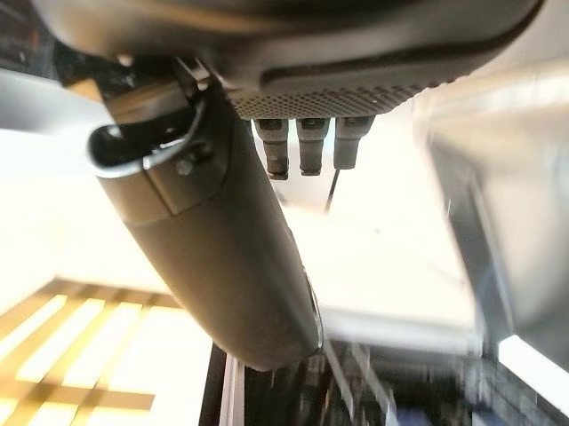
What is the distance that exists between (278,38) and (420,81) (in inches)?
1.45

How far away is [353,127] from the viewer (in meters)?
0.124

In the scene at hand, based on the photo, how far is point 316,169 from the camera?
6.51 inches

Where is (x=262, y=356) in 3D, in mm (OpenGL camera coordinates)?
(-7, -47, -91)

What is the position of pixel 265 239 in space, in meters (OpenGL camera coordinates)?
(-0.005, -0.005, -0.071)

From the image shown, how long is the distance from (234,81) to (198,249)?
0.131 ft

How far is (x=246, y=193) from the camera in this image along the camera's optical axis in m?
0.065

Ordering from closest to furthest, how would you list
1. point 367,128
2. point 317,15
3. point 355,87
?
point 317,15 < point 355,87 < point 367,128

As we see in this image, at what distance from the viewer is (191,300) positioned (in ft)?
0.246

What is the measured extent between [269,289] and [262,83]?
2.10 inches

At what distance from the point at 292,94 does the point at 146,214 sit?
0.048 m

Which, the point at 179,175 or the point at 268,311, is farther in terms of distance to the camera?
the point at 268,311

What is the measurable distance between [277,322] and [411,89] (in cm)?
7.5

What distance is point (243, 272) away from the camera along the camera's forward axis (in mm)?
67

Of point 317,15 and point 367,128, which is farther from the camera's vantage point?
point 367,128

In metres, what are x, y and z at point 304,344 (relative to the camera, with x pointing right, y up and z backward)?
(0.008, -0.046, -0.099)

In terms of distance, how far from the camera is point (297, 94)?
0.072m

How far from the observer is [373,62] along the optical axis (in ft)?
0.191

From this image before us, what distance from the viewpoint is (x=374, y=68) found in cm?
6.0

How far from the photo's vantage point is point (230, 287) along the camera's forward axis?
69 millimetres

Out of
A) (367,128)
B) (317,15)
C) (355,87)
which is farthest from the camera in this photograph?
(367,128)
